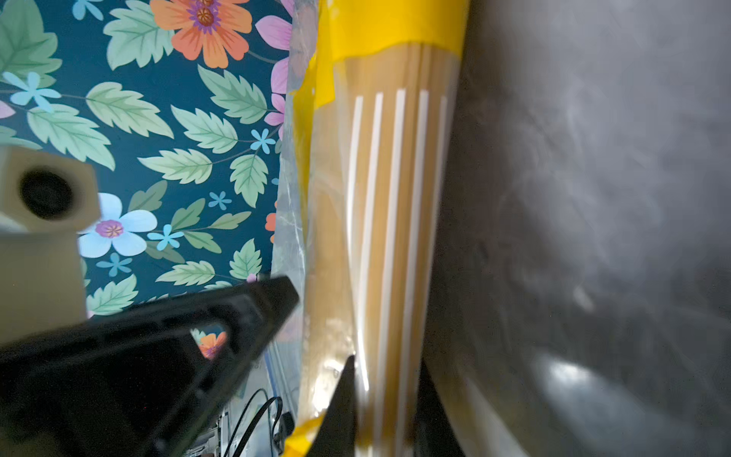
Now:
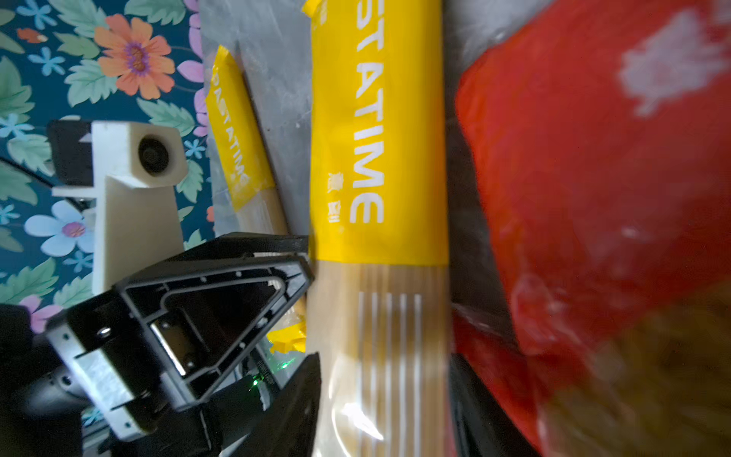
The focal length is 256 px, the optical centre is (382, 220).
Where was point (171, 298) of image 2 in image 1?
moved
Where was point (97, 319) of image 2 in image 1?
moved
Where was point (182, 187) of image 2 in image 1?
[240, 189]
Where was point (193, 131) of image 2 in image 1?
[264, 118]
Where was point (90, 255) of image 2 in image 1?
[127, 260]
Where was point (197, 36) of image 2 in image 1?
out of view
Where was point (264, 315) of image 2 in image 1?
moved
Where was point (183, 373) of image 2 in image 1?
out of view
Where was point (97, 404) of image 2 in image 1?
out of view
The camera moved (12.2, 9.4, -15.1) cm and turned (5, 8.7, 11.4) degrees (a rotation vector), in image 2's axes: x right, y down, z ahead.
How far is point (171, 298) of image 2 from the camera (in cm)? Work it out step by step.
In image 1: it moved, so can't triangulate
Depth by eye ≈ 11.5 cm
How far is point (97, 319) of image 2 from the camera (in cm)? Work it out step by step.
In image 1: it moved, so can't triangulate
Depth by eye ≈ 11.1 cm
